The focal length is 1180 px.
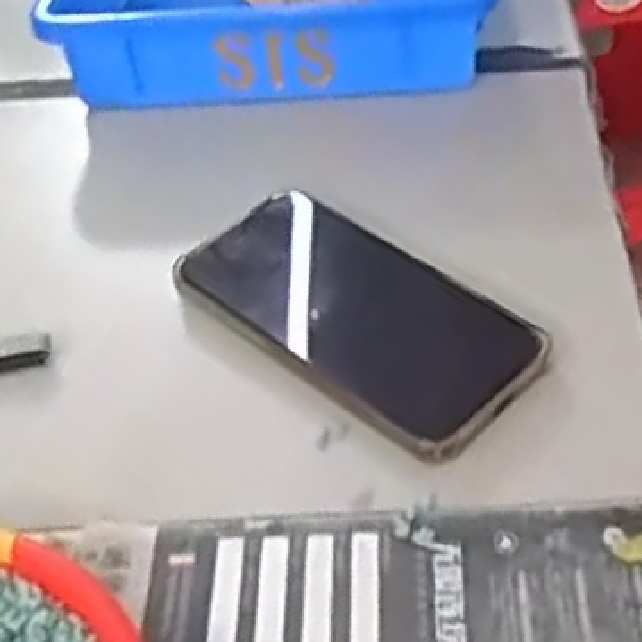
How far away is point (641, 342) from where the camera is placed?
0.495m

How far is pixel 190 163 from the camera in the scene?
0.616 meters

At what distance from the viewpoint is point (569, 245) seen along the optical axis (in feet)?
1.758

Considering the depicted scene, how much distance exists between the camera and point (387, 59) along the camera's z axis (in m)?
0.632

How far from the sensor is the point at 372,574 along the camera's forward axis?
429mm

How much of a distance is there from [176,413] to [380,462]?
9.3cm

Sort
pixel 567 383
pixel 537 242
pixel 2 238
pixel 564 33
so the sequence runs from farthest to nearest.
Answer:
pixel 564 33 → pixel 2 238 → pixel 537 242 → pixel 567 383

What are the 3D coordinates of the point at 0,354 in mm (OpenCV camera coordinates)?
(-137, 14, 516)

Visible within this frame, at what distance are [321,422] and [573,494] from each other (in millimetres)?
105

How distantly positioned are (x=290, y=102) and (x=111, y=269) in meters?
0.148

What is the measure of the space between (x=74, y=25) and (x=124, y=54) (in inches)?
1.15

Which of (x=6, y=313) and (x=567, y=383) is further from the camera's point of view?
(x=6, y=313)

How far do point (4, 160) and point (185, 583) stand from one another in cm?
29.9

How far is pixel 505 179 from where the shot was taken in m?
0.578

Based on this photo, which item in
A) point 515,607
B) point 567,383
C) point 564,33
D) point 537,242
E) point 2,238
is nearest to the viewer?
point 515,607

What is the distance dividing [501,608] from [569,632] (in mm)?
25

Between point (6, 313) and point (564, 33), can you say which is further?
point (564, 33)

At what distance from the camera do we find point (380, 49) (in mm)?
629

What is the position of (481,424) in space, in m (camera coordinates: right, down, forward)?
(0.064, 0.041, 0.468)

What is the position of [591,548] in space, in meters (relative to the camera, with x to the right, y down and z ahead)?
(0.098, 0.083, 0.425)

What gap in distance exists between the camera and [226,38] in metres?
0.622

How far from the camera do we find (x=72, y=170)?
624 mm
